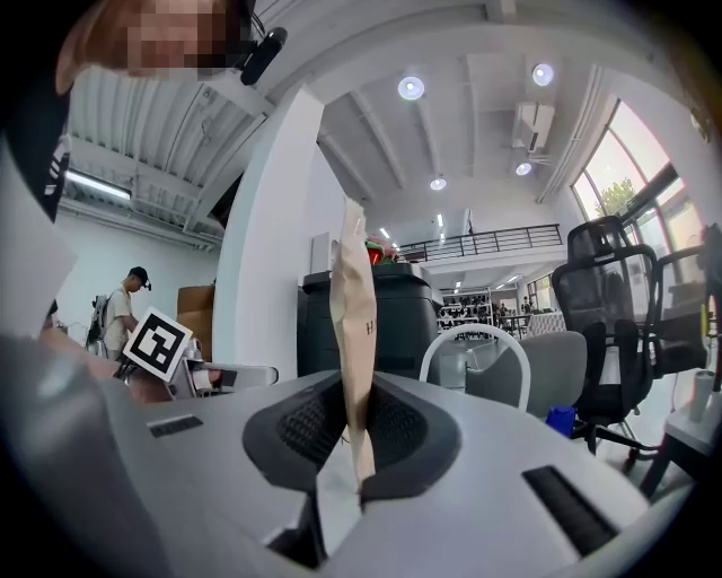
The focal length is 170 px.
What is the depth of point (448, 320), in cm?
564.2
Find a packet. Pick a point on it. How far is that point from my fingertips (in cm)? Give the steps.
Where the fingertips would meet: at (349, 366), depth ≈ 10.7 cm
Packet: at (351, 327), depth ≈ 8.5 cm
Ahead = object depth - fingertip depth = 8.5 - 10.7 = -2.2 cm
Right of the fingertips ≈ 0.3 cm
Down from the fingertips ≈ -3.2 cm
Straight-line distance = √(ahead² + right² + down²) = √((-2.2)² + 0.3² + (-3.2)²) = 3.9 cm
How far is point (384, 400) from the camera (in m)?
0.08
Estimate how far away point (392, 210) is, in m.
6.11
